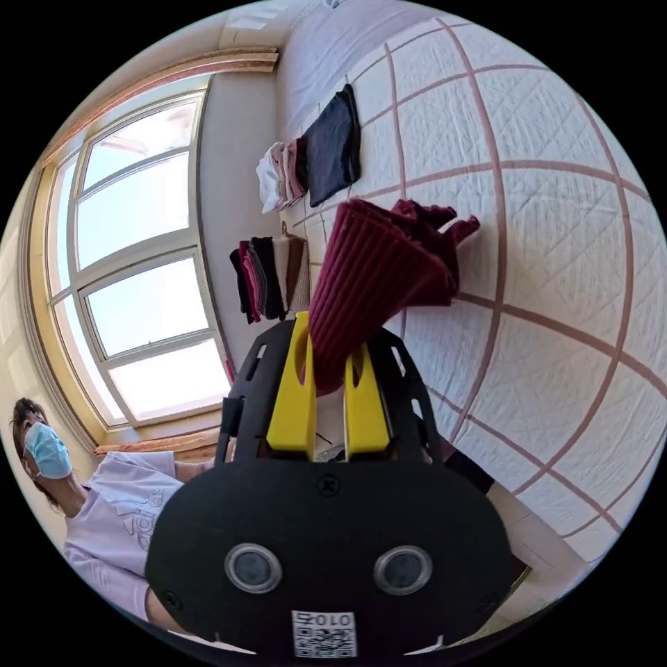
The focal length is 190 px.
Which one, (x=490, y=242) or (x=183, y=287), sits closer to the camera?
(x=490, y=242)

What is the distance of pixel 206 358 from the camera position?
1416mm

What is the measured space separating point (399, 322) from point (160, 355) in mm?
1786

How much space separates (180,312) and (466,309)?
1645 mm

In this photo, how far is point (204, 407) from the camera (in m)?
1.490

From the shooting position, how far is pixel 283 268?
78.3 cm

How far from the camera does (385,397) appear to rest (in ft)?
0.242

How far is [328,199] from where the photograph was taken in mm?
490

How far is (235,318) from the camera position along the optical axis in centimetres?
118.5

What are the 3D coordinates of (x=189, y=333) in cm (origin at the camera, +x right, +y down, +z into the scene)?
(-111.2, -4.7, 125.1)

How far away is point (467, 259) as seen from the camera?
21.0 centimetres

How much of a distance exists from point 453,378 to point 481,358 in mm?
66

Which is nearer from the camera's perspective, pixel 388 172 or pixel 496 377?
pixel 496 377

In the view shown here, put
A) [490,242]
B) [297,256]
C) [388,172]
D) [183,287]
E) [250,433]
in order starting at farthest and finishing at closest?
1. [183,287]
2. [297,256]
3. [388,172]
4. [490,242]
5. [250,433]

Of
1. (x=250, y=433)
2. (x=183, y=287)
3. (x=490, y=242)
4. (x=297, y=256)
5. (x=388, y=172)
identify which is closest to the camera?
(x=250, y=433)

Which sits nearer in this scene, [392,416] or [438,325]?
[392,416]

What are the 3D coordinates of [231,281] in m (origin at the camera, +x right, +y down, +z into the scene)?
(-0.634, -0.361, 1.078)

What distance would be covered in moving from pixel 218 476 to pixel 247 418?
2.5cm

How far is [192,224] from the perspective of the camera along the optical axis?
942 mm

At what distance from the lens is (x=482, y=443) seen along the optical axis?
0.780 ft

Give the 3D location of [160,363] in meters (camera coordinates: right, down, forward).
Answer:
(-1.463, 0.200, 1.245)

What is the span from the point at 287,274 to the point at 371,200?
538 mm

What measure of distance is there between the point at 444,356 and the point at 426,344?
0.040 metres
